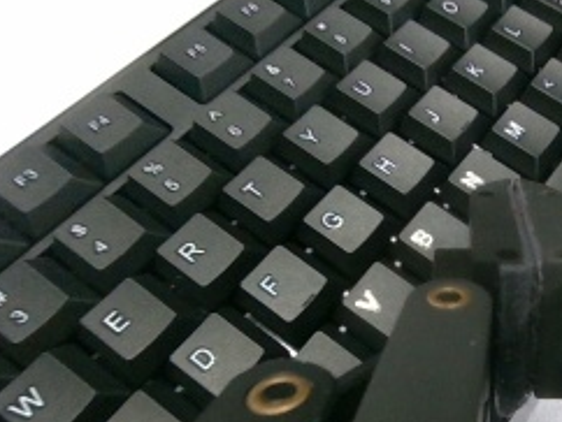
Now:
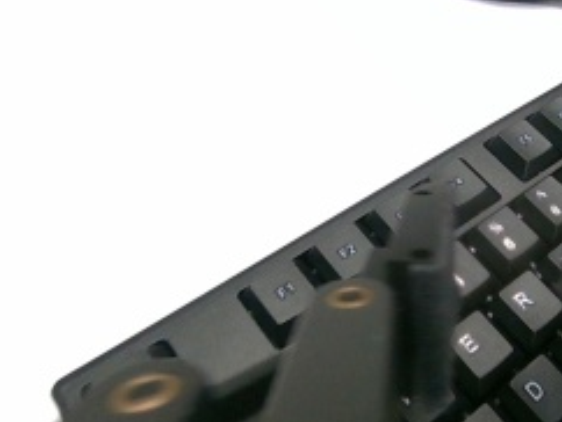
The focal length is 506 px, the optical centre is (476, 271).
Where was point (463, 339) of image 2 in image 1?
[112, 316]
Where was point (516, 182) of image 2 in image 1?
[195, 106]
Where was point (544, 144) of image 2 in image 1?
[224, 52]
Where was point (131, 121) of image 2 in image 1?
out of view
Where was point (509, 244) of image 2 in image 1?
[174, 185]
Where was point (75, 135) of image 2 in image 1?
out of view
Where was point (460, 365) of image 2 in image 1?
[112, 347]
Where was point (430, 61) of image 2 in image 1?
out of view
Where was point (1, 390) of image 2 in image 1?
out of view
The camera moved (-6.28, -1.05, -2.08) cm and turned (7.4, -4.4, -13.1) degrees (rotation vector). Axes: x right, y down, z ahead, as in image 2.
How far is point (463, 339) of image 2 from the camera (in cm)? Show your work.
Same point in image 1: (112, 316)
Lens distortion: small
Without the rotation = (112, 316) rotated by (-7.4, 4.4, 13.1) degrees = (157, 302)
Parallax in x = 157 − 463 = -306 px
Pixels from centre = 157 − 476 = -319 px
Depth = (focal length × move right − pixels from centre × move ahead) ÷ parallax = (506 × (-6.28) − (-319) × (-2.08)) ÷ (-306) = (-3177.68 − 663.52) ÷ (-306) = -3841.2 ÷ (-306) = 12.6 cm
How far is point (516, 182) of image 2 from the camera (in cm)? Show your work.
Same point in image 1: (195, 106)
Lens distortion: small
Without the rotation = (195, 106) rotated by (-7.4, 4.4, 13.1) degrees = (287, 130)
Parallax in x = 287 − 516 = -229 px
Pixels from centre = 287 − 476 = -189 px
Depth = (focal length × move right − pixels from centre × move ahead) ÷ parallax = (506 × (-6.28) − (-189) × (-2.08)) ÷ (-229) = (-3177.68 − 393.12) ÷ (-229) = -3570.8 ÷ (-229) = 15.6 cm
